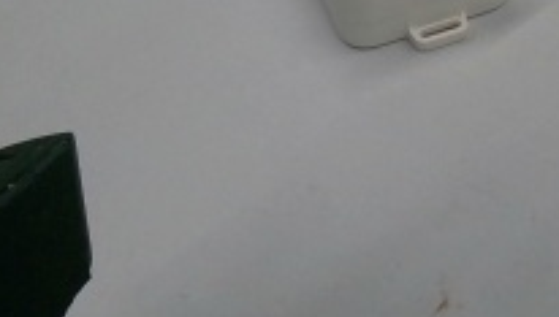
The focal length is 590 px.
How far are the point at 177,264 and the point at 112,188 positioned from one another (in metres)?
0.042

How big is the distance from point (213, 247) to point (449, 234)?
0.241ft

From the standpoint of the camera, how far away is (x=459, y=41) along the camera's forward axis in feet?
0.713

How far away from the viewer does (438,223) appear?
17.6 centimetres

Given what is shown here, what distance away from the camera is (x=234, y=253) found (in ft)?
0.609

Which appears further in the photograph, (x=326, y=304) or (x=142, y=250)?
(x=142, y=250)

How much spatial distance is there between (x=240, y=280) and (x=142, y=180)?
5.6cm

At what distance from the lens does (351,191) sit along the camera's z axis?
7.46 inches

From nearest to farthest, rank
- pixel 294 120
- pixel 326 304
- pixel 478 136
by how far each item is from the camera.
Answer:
pixel 326 304, pixel 478 136, pixel 294 120

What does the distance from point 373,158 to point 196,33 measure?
10.1 cm

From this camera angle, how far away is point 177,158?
8.39 inches

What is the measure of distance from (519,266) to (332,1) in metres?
0.115

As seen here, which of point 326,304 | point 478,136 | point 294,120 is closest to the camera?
point 326,304

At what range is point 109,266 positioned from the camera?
0.193 meters

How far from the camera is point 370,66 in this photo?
21.9 cm

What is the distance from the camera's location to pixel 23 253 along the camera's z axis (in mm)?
78

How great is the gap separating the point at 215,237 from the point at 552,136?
114 mm

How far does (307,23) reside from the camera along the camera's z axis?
0.241 meters

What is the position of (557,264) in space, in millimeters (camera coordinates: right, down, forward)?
(79, 30, 161)

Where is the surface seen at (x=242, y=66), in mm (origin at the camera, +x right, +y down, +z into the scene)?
(-14, -36, 234)

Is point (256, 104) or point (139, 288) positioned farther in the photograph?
point (256, 104)

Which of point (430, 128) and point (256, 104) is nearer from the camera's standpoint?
point (430, 128)

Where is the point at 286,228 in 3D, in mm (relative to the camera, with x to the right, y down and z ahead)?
(3, 22, 187)
